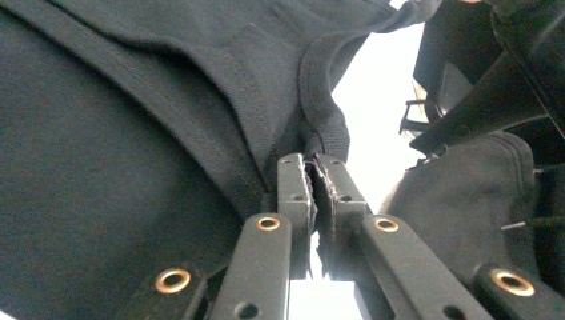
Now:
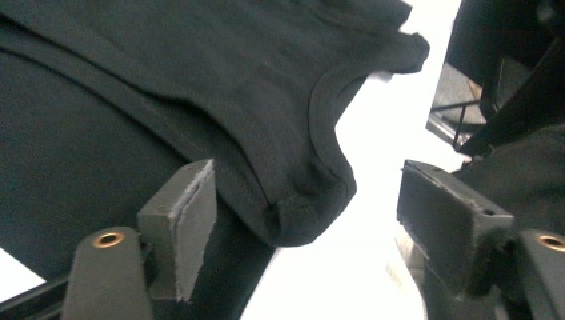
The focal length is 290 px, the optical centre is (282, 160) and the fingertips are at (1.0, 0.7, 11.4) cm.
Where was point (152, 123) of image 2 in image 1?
[123, 78]
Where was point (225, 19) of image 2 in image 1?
out of view
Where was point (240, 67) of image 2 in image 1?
[225, 22]
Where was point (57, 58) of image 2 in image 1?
out of view
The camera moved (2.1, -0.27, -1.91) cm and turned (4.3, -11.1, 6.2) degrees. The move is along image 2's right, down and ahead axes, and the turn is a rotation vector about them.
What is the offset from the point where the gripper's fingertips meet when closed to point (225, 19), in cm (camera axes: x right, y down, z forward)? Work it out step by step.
In image 1: out of view, so can't triangulate
Depth by eye: about 20.3 cm
Right of the camera = (x - centre x) * depth / focal length = (225 - 282) * 20.3 / 290 = -4.0 cm
Down from the camera = (y - centre y) * depth / focal length = (19 - 160) * 20.3 / 290 = -9.9 cm
Offset = (right, down, depth) - fingertips = (-4.0, -9.9, 20.3) - (1.0, 0.7, 11.4) = (-5.0, -10.6, 8.9) cm
Would closing now pinch that exact spot? no
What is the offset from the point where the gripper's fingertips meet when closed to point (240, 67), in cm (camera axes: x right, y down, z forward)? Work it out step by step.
In image 1: (225, 22)
Lens distortion: small
With the camera's turn undone = (225, 22) rotated by (-4.3, 11.1, -6.2) degrees = (270, 54)
Parallax in x = 270 - 240 = 30 px
Pixels from centre = 270 - 282 = -12 px
Depth = (focal length * move right - pixels from centre * move ahead) / parallax = (290 * 2.1 - (-12) * (-1.91)) / 30 = (609 - 22.92) / 30 = 586.08 / 30 = 19.5 cm
Right of the camera = (x - centre x) * depth / focal length = (240 - 282) * 19.5 / 290 = -2.8 cm
Down from the camera = (y - centre y) * depth / focal length = (67 - 160) * 19.5 / 290 = -6.3 cm
Offset = (right, down, depth) - fingertips = (-2.8, -6.3, 19.5) - (1.0, 0.7, 11.4) = (-3.8, -7.0, 8.1) cm
Would closing now pinch that exact spot? no
